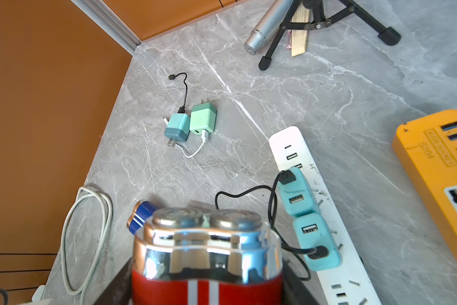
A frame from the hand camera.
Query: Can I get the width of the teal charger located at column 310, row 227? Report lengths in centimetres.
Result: 2.5
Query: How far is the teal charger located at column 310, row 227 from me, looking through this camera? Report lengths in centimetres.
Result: 18.1
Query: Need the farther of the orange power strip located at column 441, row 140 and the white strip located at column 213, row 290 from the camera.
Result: orange power strip
